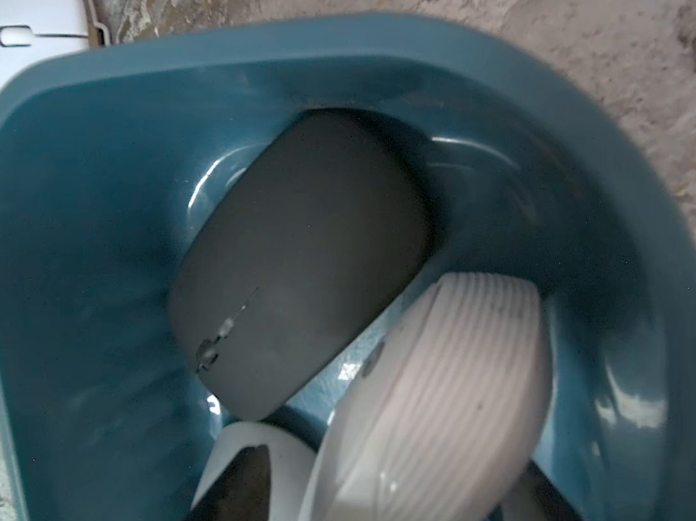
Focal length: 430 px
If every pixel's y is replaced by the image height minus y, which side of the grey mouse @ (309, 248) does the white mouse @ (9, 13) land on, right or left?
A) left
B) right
A
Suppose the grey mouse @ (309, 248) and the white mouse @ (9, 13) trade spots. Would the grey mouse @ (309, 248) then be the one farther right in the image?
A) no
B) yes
A
